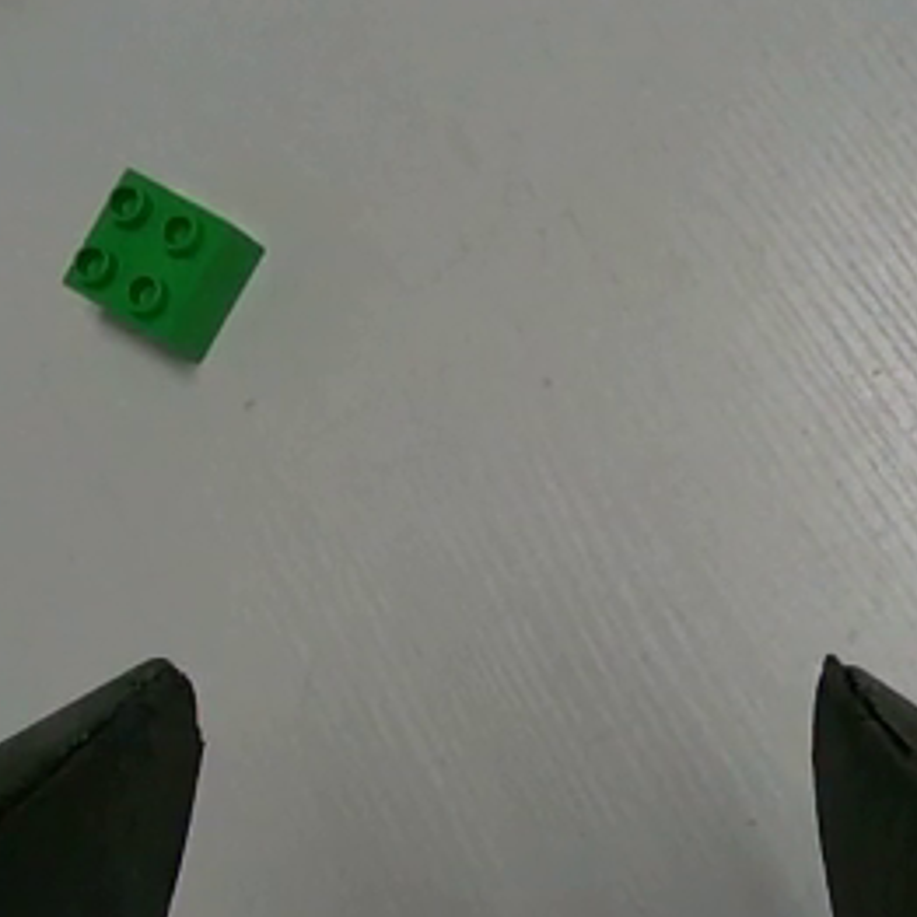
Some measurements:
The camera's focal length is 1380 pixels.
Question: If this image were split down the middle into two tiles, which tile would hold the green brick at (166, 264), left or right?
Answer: Left.

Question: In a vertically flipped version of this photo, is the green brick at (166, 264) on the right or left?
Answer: Left.

